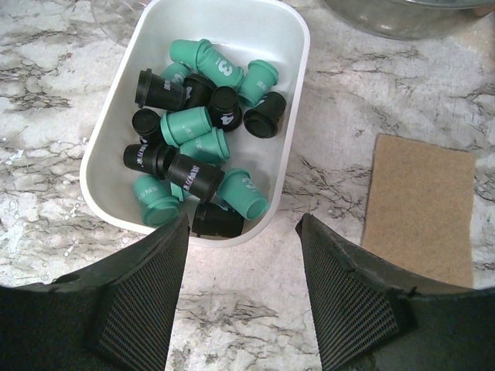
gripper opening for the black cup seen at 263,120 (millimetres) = 31
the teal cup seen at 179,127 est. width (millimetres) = 26
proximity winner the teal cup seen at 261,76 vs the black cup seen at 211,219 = black cup
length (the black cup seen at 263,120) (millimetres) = 47
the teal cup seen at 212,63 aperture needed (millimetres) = 26
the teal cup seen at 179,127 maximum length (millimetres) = 44
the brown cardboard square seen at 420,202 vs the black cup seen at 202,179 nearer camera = black cup
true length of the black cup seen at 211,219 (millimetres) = 43
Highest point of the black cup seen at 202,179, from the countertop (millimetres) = 62
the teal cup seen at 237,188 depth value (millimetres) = 267
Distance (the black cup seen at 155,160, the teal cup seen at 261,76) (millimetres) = 137
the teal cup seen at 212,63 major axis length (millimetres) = 46
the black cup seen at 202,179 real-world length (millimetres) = 43
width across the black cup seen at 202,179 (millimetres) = 27
